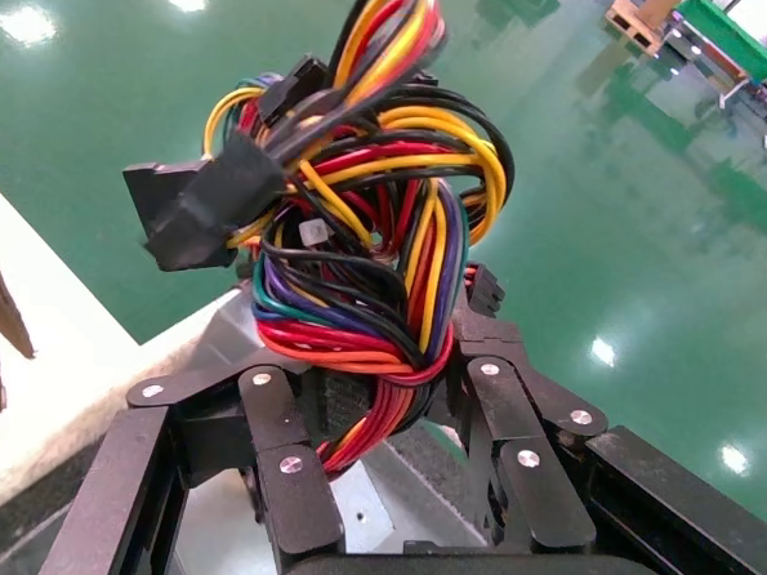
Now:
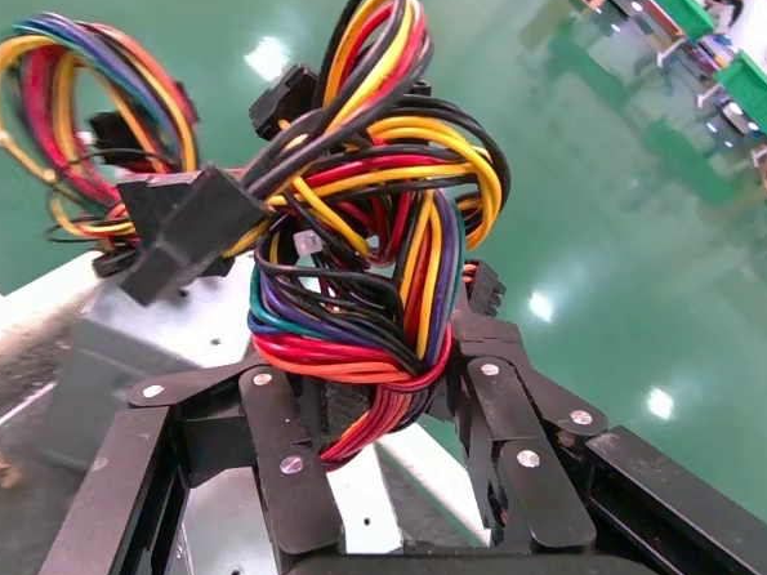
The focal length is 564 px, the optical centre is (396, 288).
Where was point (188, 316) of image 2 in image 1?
hidden
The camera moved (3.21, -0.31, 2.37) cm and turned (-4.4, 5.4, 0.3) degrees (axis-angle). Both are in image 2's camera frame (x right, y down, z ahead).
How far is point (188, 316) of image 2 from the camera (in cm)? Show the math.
Same point in image 1: hidden, so can't triangulate
Depth by eye ≈ 24.5 cm
